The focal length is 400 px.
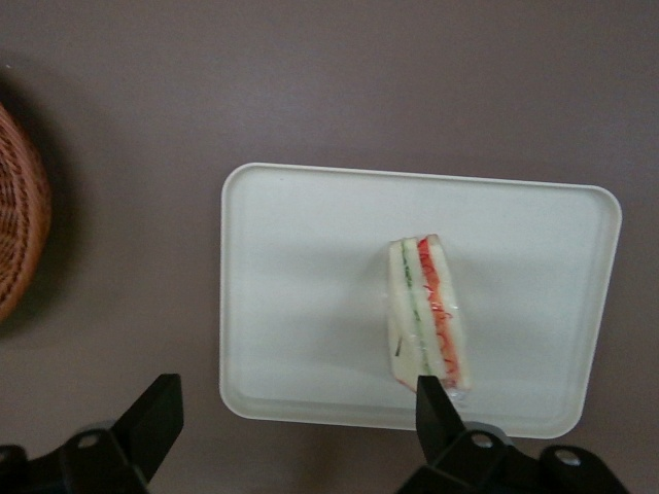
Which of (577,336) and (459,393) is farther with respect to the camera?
(577,336)

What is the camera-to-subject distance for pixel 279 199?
0.387 meters

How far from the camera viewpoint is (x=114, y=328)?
0.418 m

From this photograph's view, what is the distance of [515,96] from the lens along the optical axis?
1.198ft

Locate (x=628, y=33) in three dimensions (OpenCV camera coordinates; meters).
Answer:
(0.262, -0.194, 0.353)

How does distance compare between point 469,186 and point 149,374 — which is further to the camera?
point 149,374

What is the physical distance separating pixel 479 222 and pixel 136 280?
1.143 feet

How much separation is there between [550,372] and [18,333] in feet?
1.843

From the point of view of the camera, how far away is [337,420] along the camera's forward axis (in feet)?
1.409

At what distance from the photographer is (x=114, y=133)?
1.246ft

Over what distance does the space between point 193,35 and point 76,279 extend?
0.267m

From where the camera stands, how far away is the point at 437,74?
0.363 meters

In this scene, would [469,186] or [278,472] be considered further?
[278,472]

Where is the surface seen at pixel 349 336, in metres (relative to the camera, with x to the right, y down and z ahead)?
(0.018, 0.086, 0.412)

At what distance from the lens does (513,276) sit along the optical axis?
0.396 meters

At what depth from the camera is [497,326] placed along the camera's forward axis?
1.333 ft

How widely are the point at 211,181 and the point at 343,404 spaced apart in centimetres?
26.9

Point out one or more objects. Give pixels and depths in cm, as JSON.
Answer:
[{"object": "sandwich", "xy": [427, 314], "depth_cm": 33.9}, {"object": "tray", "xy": [300, 268], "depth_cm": 40.0}]
